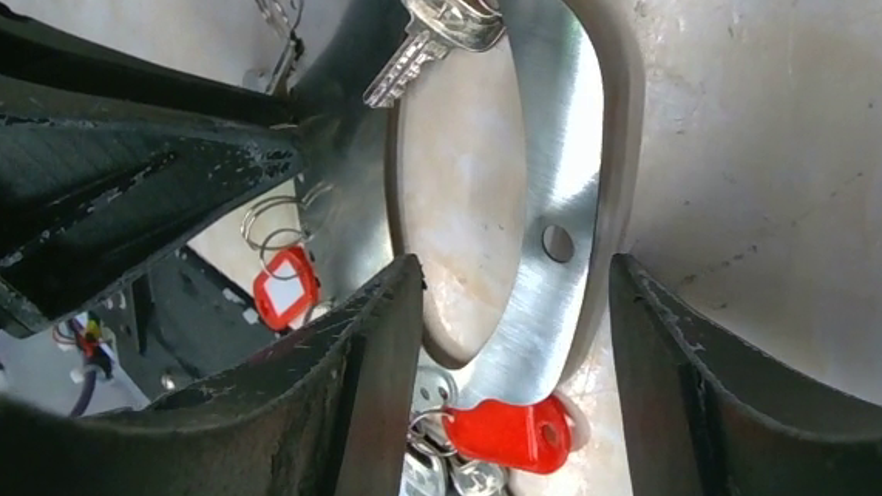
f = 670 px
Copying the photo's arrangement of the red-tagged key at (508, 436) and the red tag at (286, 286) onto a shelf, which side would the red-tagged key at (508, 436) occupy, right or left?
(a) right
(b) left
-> a
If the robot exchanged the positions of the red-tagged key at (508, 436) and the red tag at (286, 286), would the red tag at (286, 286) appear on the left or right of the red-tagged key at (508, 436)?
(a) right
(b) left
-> a
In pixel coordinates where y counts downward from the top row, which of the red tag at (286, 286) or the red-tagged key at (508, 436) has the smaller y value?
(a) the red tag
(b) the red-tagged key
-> a
